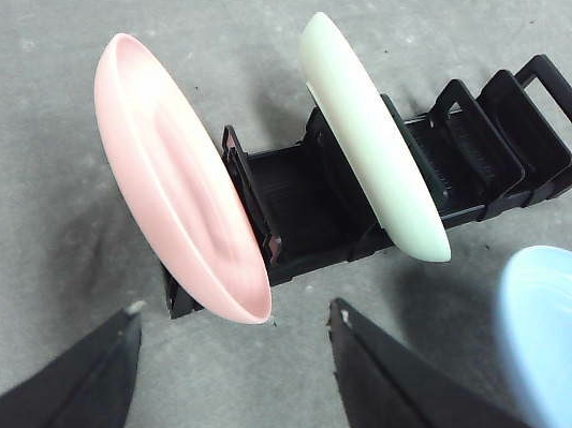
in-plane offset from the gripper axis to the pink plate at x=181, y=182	Left by 4.3 cm, then down by 4.6 cm.
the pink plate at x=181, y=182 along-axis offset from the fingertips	24.4 cm.
